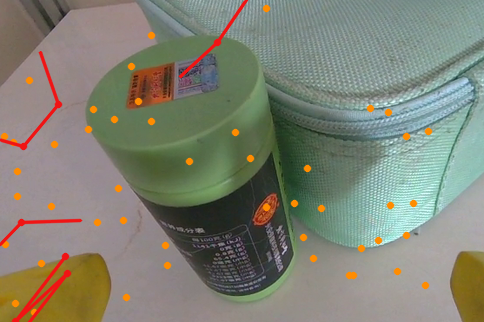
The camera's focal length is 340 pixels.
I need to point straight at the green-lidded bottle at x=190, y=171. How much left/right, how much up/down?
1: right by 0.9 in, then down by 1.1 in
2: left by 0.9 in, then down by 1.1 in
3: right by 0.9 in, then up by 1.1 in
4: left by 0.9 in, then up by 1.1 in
4
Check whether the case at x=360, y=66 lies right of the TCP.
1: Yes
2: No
1
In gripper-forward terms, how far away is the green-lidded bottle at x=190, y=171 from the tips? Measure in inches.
0.3 in
